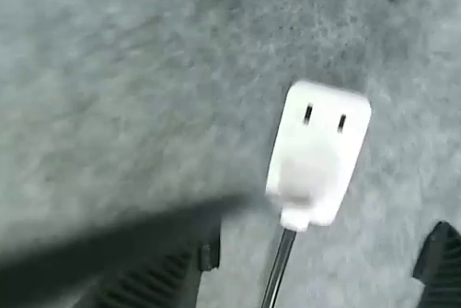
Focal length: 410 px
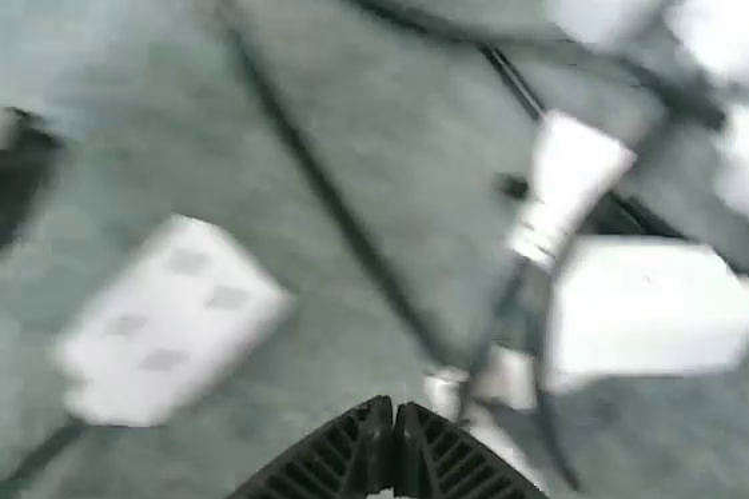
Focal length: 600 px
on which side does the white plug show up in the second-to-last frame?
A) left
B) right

B)

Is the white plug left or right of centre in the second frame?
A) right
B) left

B)

